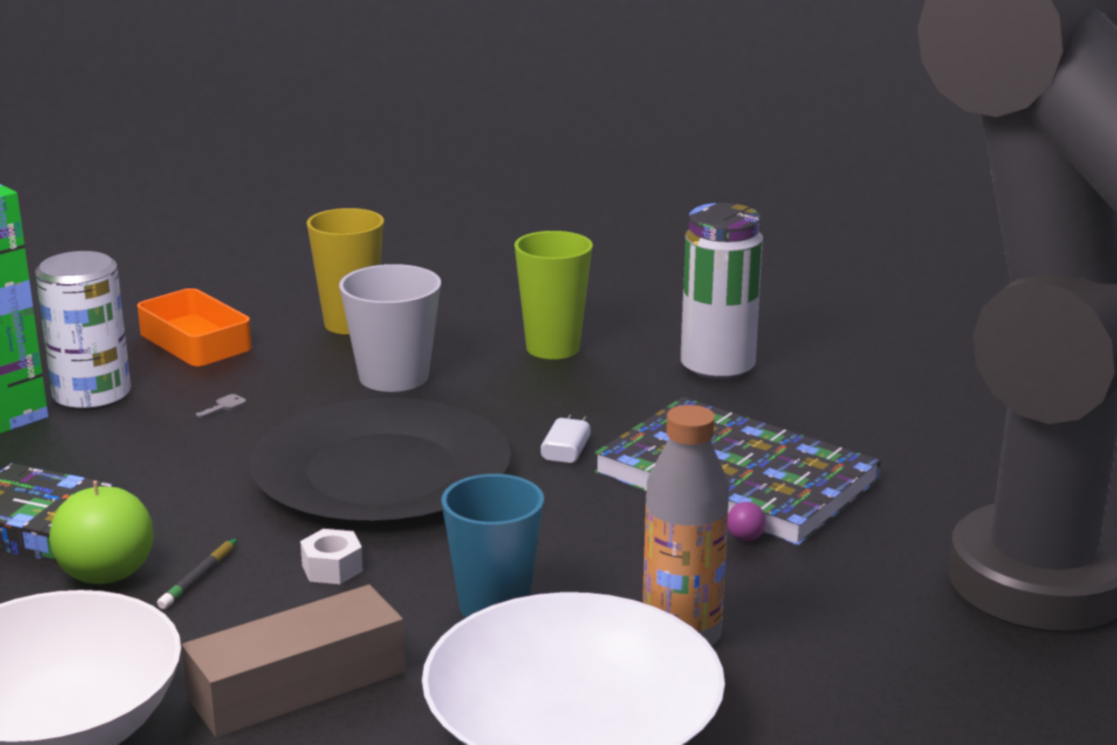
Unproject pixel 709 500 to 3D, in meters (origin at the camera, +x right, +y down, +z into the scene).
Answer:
(0.096, 0.081, 1.079)

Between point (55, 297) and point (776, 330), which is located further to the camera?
point (776, 330)

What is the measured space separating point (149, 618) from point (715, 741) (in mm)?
363

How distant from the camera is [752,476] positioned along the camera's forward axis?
1305 mm

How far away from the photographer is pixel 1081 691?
1087 mm

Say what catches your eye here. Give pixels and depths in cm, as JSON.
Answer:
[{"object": "key", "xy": [224, 404], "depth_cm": 144.8}, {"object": "box", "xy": [34, 507], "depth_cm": 124.3}]

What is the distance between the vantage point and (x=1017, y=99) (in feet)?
3.391

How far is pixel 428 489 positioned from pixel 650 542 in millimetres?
263

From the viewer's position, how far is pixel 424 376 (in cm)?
149.1

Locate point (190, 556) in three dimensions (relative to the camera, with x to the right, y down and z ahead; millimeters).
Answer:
(-266, 133, 1231)

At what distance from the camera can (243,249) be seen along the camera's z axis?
178.5 centimetres

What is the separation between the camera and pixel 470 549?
1.122m

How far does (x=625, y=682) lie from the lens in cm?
108.6

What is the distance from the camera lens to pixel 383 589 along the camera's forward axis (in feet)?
3.911

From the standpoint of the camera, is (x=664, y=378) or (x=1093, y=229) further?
(x=664, y=378)

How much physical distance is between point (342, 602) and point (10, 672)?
0.211m

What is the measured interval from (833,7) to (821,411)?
4.932 ft

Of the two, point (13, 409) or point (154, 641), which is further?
point (13, 409)
